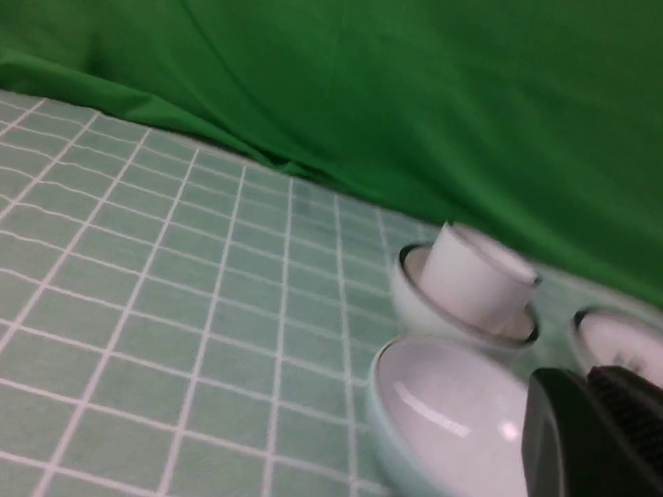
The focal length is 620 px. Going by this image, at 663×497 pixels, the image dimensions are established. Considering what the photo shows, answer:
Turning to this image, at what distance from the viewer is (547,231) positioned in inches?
27.61

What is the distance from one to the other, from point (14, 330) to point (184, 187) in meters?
0.228

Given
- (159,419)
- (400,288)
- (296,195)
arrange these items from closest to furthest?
(159,419) → (400,288) → (296,195)

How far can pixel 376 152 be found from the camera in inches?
25.43

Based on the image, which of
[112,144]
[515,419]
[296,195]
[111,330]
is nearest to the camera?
[111,330]

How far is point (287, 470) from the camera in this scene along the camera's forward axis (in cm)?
31.1

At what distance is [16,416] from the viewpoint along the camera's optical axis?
0.271m

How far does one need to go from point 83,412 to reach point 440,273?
23.8 centimetres

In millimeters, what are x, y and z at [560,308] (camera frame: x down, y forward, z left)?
(62, 633, -233)

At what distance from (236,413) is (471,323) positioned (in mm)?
172

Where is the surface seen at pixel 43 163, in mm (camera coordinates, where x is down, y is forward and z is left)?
(-62, 462, 210)

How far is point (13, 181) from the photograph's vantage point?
0.428 m

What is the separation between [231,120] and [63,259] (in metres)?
0.281

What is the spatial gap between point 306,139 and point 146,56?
0.169 m

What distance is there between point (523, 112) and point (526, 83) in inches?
1.13

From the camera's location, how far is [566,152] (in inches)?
26.20

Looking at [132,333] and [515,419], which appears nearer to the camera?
[132,333]

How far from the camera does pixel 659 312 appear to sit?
75.1 cm

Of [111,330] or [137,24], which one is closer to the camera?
[111,330]

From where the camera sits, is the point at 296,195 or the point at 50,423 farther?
the point at 296,195

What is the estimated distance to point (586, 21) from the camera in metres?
0.606

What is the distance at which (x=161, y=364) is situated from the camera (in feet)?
1.099

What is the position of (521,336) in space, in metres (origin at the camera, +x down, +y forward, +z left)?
(0.060, 0.425, -0.130)
